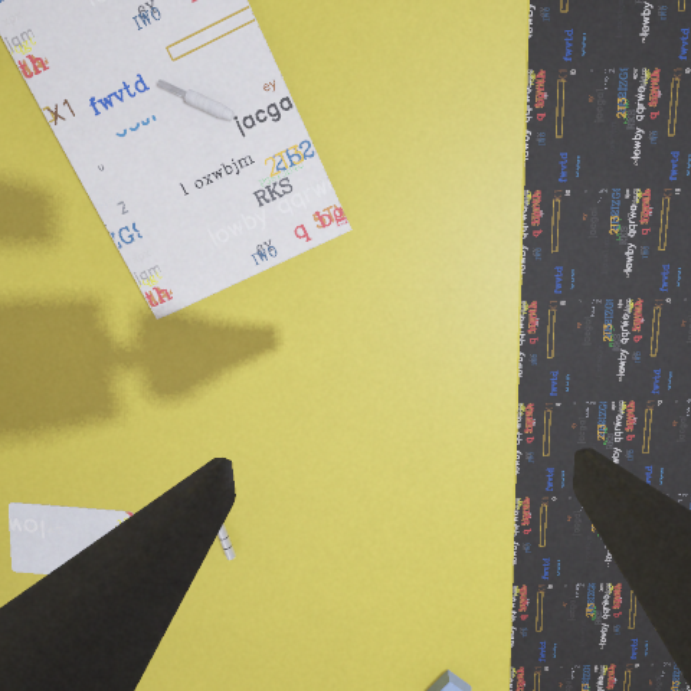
Operator: Tell me which is closer to the gripper: the book at (x=169, y=153) or the card at (x=55, y=533). Answer in a sentence.
Robot: Comparing the book at (x=169, y=153) with the card at (x=55, y=533), the fingertips are nearer to the book.
Operator: Tell me which is closer to the gripper: the point at (x=156, y=12) or the point at (x=406, y=484). Answer in a sentence.
Robot: Comparing the point at (x=156, y=12) with the point at (x=406, y=484), the fingertips are nearer to the point at (x=406, y=484).
Operator: Hey, is the plug at (x=200, y=101) within 0.1 meters of your fingertips right now? Yes or no?
Robot: No
Operator: What is the Euclidean distance from the gripper fingertips to the point at (x=238, y=45) in m? No need to be exact. Answer in a sentence.
Robot: The gap from the gripper tips to the point at (x=238, y=45) is around 0.28 meters.
